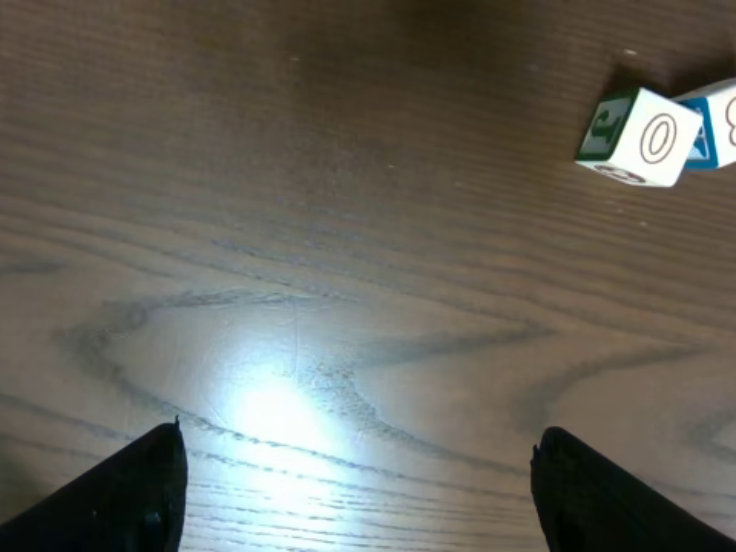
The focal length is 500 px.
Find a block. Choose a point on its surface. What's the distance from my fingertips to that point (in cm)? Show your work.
Where the fingertips would meet: pixel (356, 453), depth ≈ 9.5 cm
Block: pixel (641, 132), depth ≈ 19.2 cm
Forward = object depth − fingertip depth = 19.2 − 9.5 = 9.7 cm
Right of the fingertips ≈ 11.0 cm
Down from the fingertips ≈ -9.0 cm
Distance = √(forward² + right² + down²) = √(9.7² + 11.0² + (-9.0)²) = 17.2 cm
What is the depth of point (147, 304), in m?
0.22
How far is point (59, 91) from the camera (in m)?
0.20
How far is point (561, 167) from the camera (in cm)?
22.2
